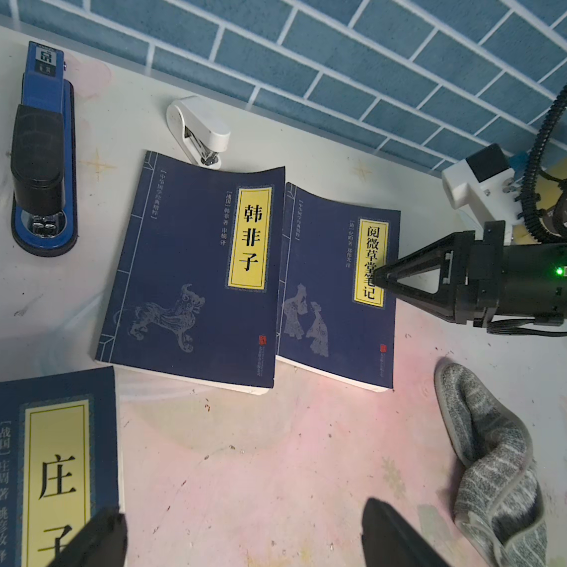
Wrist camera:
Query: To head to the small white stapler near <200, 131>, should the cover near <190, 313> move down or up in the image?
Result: up
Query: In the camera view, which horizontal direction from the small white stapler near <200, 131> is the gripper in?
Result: right
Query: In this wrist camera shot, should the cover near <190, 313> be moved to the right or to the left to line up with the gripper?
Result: right
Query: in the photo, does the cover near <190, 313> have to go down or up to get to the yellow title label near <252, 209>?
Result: up
